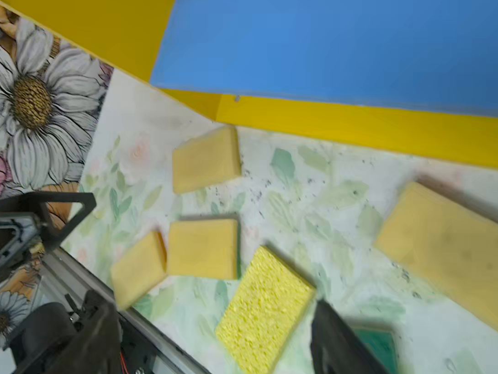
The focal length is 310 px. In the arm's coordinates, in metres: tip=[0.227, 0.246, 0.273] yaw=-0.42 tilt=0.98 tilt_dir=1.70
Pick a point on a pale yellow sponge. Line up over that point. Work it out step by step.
Pale yellow sponge: pixel (273, 297)
Going straight down, the gripper lands at: (382, 271)
Gap right in the image ≈ -0.113 m
Gap up in the image ≈ -0.027 m
Image right, in the arm's axes = (cos(yaw), sin(yaw)) = (cos(-0.42), sin(-0.42)) = (0.913, -0.408)
Image up, in the arm's axes = (-sin(yaw), cos(yaw)) = (0.408, 0.913)
Move = gap right · image right + gap up · image up = -0.113 · (0.913, -0.408) + (-0.027) · (0.408, 0.913) = (-0.114, 0.021) m
Target = tip + move = (0.227, 0.246) + (-0.114, 0.021) = (0.113, 0.267) m
Distance to move = √((-0.114)² + 0.021²) = 0.116 m
Lined up before the move (within 0.02 m)? 0.116 ≥ 0.02, so no
